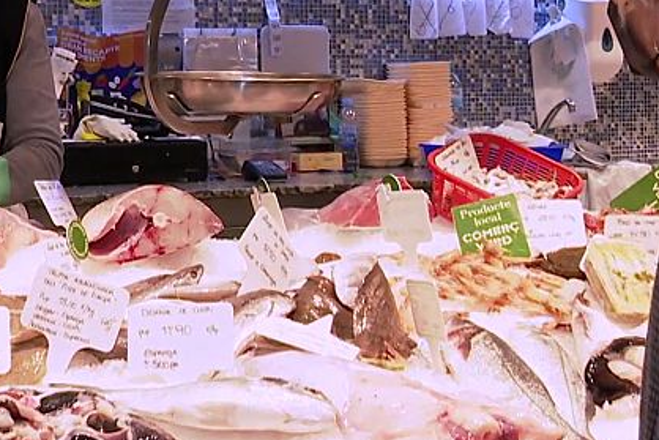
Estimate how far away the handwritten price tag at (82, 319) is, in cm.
159.5
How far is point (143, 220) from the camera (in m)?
2.223
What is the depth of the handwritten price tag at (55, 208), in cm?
222.3
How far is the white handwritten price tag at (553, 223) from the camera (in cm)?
231.1
